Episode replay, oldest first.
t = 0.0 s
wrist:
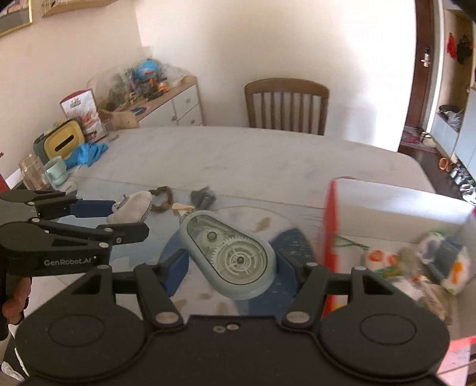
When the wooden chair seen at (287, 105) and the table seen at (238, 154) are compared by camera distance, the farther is the wooden chair.
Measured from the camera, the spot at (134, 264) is 0.33 metres away.
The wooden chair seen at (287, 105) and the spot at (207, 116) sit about 0.53 metres from each other.
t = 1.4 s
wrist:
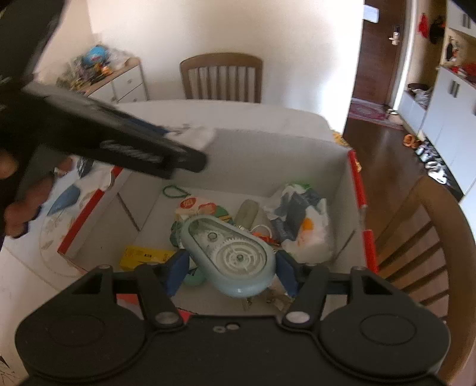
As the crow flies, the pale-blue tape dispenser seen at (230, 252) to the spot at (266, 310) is 0.13 metres.
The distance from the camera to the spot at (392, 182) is 1.40 metres.
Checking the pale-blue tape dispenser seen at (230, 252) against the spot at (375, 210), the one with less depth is the pale-blue tape dispenser seen at (230, 252).
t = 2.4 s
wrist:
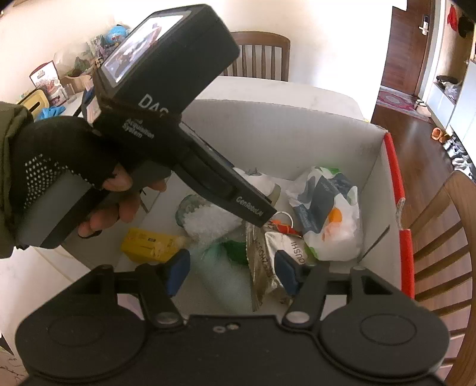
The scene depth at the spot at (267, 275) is 0.17 metres.
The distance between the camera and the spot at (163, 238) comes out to 0.22 metres.
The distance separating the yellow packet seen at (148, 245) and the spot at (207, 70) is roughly 0.18 metres.
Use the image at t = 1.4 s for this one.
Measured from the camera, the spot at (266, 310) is 0.22 metres away.
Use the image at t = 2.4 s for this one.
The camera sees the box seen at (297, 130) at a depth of 0.23 metres.
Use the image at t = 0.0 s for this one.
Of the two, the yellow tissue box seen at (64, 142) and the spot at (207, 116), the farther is the spot at (207, 116).
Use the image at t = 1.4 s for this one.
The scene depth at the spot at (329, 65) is 0.95 metres.
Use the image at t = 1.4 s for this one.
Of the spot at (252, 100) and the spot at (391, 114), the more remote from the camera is the spot at (391, 114).
